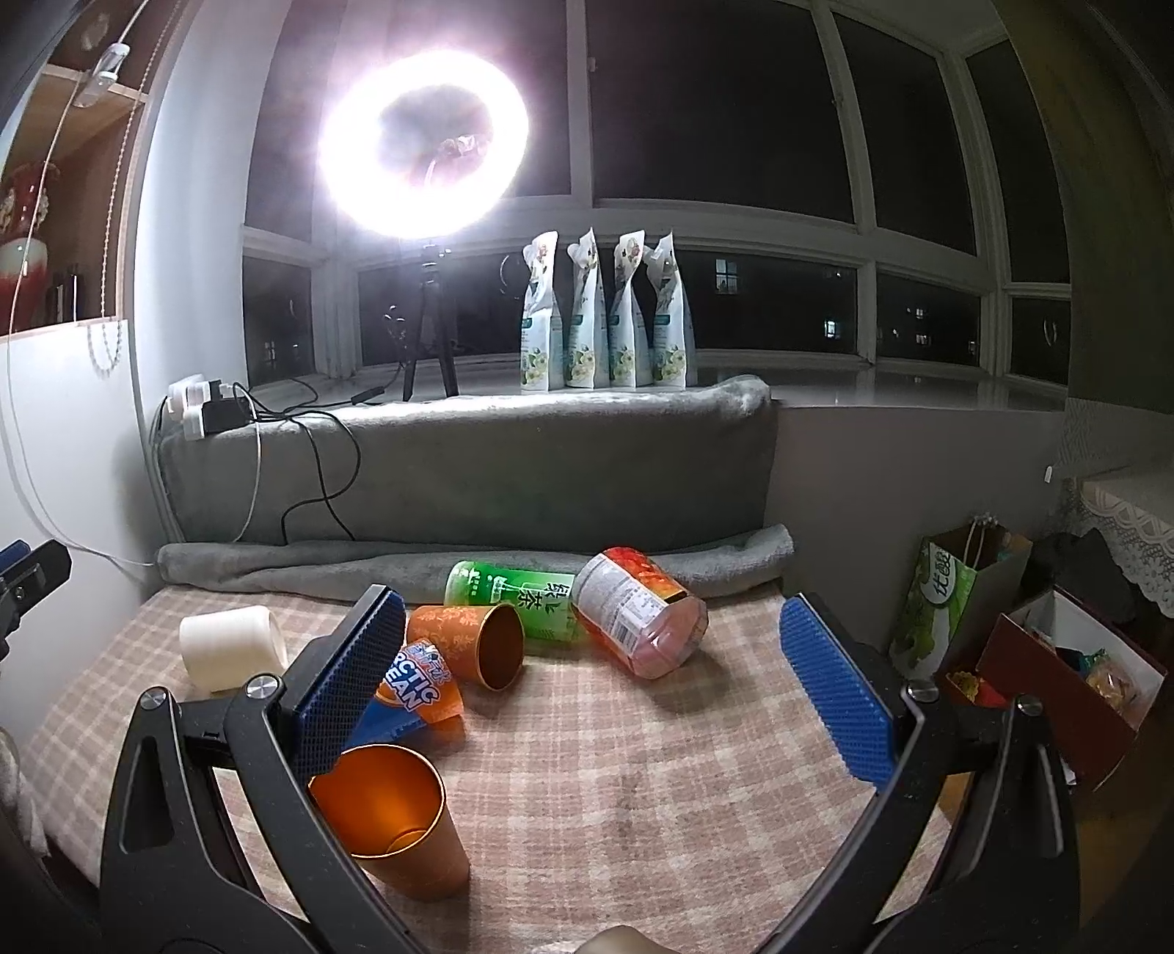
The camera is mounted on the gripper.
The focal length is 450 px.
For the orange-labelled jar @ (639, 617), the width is 0.077 m.
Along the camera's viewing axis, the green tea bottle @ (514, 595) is 0.382 m out.
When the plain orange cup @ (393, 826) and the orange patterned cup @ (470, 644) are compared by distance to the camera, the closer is the plain orange cup.
